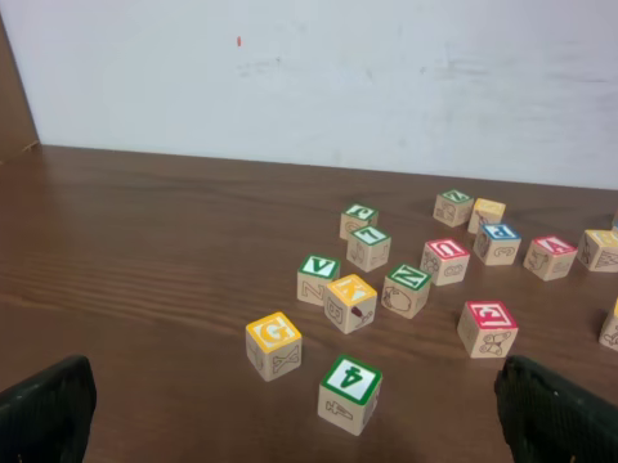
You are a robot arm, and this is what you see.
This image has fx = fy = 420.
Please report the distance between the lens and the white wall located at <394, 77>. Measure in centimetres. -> around 54.9 centimetres
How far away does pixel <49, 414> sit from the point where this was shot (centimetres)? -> around 8.0 centimetres
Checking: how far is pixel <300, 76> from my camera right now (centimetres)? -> around 56.4 centimetres
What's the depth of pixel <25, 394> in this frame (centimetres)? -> around 7.4 centimetres
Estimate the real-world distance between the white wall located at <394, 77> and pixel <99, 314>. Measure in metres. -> around 0.445 metres
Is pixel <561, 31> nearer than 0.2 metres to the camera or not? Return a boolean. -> false
